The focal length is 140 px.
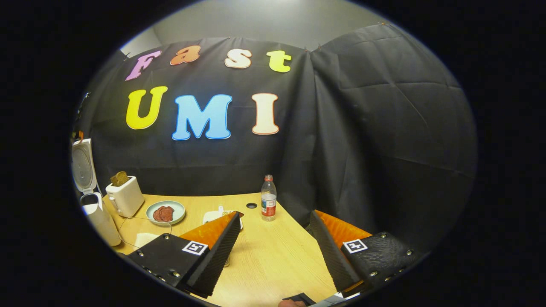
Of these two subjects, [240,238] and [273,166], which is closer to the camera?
[240,238]

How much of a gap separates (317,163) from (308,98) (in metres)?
0.496

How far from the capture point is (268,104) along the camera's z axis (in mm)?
821

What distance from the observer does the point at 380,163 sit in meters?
0.481

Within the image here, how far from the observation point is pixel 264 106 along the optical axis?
0.814 metres

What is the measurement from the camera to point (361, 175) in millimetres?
556

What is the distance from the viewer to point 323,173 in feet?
2.340

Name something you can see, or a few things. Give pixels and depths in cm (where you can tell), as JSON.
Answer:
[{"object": "water bottle", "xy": [268, 198]}, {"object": "white toaster", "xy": [125, 196]}, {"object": "wooden table", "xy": [273, 256], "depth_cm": 30.9}]

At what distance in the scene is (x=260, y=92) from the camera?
80.3 centimetres

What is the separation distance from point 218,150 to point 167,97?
1.750 feet

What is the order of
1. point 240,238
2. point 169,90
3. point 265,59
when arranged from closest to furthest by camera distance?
point 240,238 → point 169,90 → point 265,59

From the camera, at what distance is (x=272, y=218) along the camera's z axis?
1.682 feet

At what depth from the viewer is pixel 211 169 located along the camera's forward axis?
2.430 ft

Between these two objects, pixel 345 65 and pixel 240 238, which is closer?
pixel 240 238

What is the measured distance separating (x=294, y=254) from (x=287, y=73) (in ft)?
3.888

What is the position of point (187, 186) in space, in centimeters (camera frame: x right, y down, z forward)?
(-52.6, 21.1, 69.3)

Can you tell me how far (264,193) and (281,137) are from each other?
0.485 metres

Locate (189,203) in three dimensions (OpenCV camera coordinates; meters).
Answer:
(-0.443, 0.288, 0.581)
